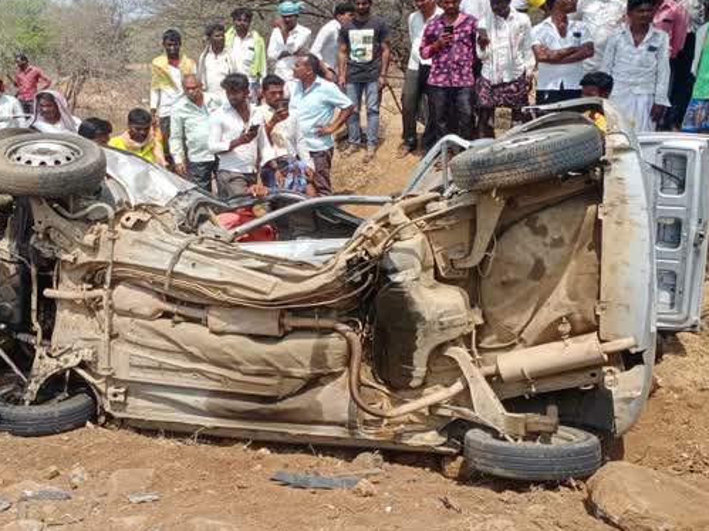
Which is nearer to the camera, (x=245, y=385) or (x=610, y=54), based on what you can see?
(x=245, y=385)

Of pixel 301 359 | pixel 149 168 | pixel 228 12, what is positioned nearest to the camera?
pixel 301 359

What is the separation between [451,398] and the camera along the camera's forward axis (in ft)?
14.3

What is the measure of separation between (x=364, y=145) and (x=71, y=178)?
6.09 meters

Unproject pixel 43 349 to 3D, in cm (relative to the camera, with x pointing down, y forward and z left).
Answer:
(47, 508, 172)

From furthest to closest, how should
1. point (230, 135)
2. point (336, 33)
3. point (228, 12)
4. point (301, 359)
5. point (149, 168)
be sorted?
point (228, 12) → point (336, 33) → point (230, 135) → point (149, 168) → point (301, 359)

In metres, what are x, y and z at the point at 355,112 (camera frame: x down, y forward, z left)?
(-1.66, 10.20, -0.01)

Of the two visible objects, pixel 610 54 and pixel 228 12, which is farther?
pixel 228 12

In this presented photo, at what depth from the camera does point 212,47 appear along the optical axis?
31.8 ft

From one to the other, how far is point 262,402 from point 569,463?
150 cm

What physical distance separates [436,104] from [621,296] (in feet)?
16.5

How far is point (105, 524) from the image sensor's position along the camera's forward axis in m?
4.00

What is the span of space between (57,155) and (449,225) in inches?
83.7

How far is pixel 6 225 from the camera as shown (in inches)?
207

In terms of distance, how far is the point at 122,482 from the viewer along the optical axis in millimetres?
4392

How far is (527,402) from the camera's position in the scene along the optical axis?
4.50 meters

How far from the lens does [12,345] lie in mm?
5441

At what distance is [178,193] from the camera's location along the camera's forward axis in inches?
219

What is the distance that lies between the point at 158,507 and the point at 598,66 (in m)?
5.43

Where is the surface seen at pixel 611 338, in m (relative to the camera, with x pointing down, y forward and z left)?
(0.32, 4.21, -1.13)

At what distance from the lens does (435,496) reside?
13.8ft

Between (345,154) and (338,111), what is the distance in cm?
224

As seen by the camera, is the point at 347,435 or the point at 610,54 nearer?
the point at 347,435
